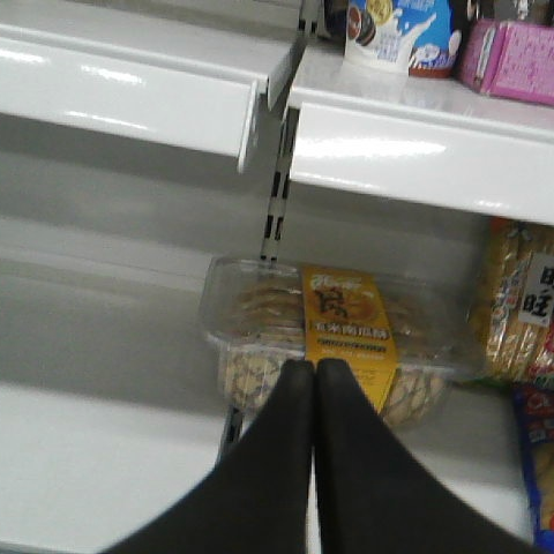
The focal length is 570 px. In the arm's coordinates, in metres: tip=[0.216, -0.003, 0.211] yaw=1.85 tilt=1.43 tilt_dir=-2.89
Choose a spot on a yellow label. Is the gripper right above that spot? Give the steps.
Yellow label: at (346, 323)
Where the gripper would land: below the image
Offset right in the image ≈ 0.064 m
Offset up in the image ≈ 0.297 m
Image right, in the arm's axes = (cos(yaw), sin(yaw)) = (cos(1.85), sin(1.85)) = (-0.276, 0.961)
Image up, in the arm's axes = (-sin(yaw), cos(yaw)) = (-0.961, -0.276)
Move = offset right · image right + offset up · image up = 0.064 · (-0.276, 0.961) + 0.297 · (-0.961, -0.276) = (-0.303, -0.020) m
New position = tip + move = (0.216, -0.003) + (-0.303, -0.020) = (-0.087, -0.023) m
Distance to move = √((-0.303)² + (-0.020)²) = 0.304 m
Lined up (within 0.02 m)? 0.304 ≥ 0.02, so no
